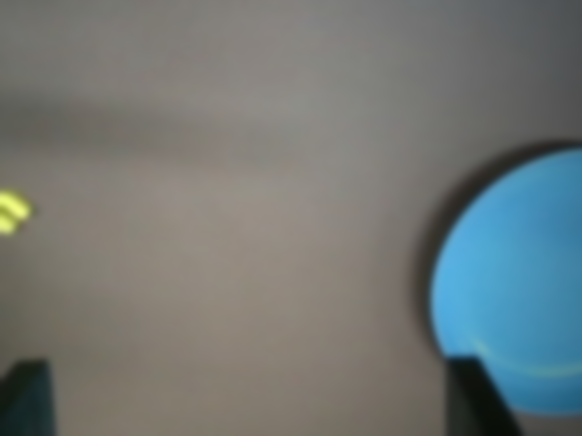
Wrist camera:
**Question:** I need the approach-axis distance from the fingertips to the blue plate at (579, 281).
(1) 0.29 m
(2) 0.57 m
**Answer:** (1)

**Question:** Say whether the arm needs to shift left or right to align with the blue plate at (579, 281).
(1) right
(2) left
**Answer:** (1)

